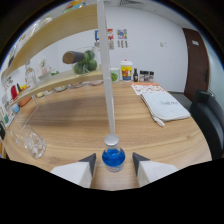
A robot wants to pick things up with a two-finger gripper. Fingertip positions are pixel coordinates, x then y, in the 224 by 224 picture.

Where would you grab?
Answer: [[91, 153], [134, 151]]

